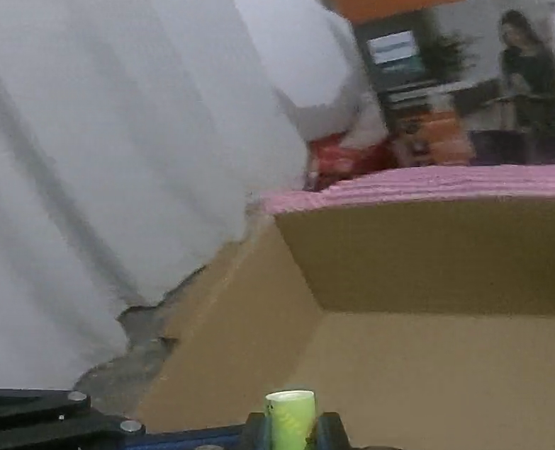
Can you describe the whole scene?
An open cardboard box with pink material along its far edge fills much of the lower right, and a dark gripper at the bottom holds a yellow-green cylinder. White fabric hangs on the left. In the background there are some red and orange items and a picture or view of a person near a screen.

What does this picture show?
A gripper holds a small yellow-green cylindrical object in front of an open brown cardboard box, with white fabric hanging to the left.

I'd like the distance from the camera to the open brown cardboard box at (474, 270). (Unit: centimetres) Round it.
about 36 cm

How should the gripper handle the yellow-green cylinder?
Keep a gentle, steady grip on its sides so that it doesn't slip or get crushed.

